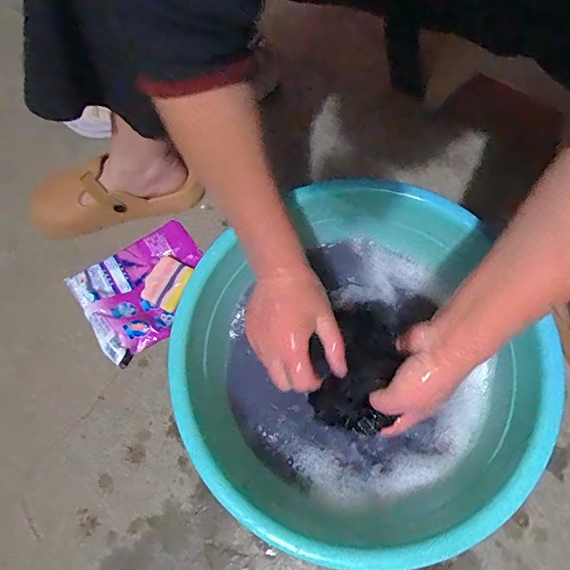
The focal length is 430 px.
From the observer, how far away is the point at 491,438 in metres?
0.442

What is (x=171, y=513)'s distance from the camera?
528 mm

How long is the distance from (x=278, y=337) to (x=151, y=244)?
0.323 m

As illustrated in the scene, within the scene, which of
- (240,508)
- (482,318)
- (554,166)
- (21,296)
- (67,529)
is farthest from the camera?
(21,296)

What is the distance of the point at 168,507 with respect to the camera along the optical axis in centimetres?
53.1

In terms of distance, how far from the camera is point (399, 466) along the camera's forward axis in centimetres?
46.8

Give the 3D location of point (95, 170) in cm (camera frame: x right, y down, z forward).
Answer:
(-25.9, -15.6, 59.2)

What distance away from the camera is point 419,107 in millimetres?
686

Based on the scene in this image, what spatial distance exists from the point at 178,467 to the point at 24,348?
0.279 meters

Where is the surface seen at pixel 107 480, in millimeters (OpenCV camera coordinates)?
(-223, 245, 542)

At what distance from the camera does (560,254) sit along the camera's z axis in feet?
0.972

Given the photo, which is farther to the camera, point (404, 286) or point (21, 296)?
point (21, 296)

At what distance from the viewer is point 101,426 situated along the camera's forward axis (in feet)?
1.853

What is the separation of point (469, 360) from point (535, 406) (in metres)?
0.104

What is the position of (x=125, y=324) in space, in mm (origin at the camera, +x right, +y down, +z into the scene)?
(-210, 52, 570)

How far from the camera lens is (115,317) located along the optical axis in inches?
22.75

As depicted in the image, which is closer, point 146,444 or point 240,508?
point 240,508

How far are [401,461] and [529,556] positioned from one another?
0.616 ft

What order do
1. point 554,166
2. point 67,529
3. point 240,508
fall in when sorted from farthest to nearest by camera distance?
point 67,529 > point 240,508 > point 554,166

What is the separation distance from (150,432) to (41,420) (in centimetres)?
14.6

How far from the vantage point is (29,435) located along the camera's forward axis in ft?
1.838

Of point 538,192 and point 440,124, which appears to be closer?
point 538,192

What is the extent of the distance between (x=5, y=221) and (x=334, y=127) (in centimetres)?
56.9
